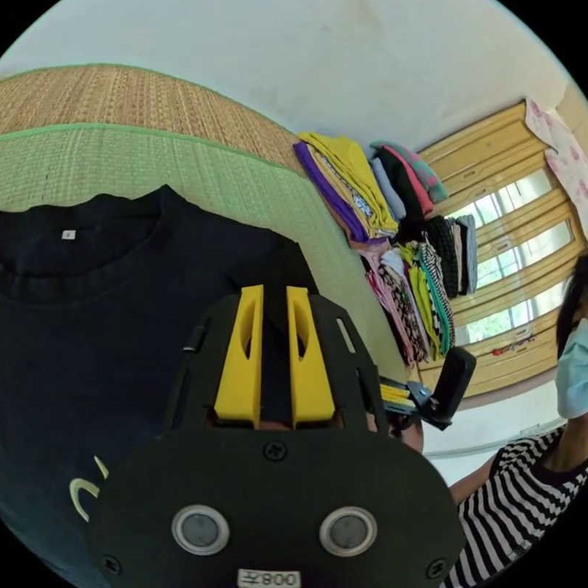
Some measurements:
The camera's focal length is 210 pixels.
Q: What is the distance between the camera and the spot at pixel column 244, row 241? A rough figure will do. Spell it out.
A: twenty-seven centimetres
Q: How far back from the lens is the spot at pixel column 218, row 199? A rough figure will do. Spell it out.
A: twenty-seven centimetres
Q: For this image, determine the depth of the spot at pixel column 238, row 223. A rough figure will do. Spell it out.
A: twenty-eight centimetres
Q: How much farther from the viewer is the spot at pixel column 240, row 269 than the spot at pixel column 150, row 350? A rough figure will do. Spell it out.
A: ten centimetres
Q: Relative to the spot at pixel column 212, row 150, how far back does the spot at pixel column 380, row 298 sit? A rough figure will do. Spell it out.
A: thirty-four centimetres
